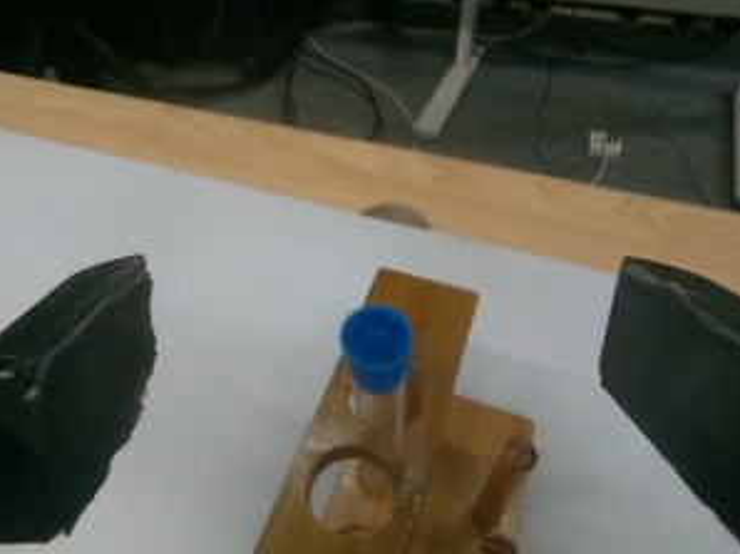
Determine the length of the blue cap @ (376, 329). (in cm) 2.0
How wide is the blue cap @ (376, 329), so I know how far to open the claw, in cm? 1.4
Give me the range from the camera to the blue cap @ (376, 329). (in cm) 12.4
